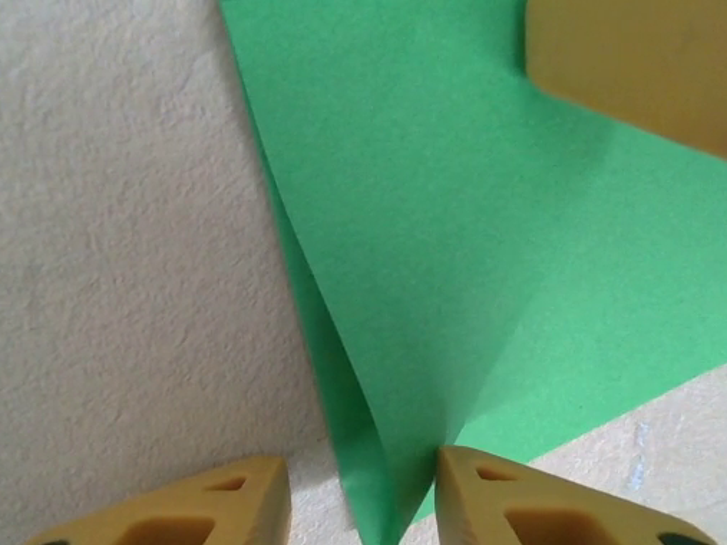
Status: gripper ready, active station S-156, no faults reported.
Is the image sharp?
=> It's a little soft and grainy, but the main shapes and edges are clear.
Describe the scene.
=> A green sheet, folded or curled over along one side, lies on a pale, textured surface. Two yellowish gripper fingers reach in from the bottom edge, one of them against the green sheet. Part of a plain yellow-brown object shows in the top right corner.
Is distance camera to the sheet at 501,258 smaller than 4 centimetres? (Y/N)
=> N
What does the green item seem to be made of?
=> It looks like paper or thin card.
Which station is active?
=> Station S-156
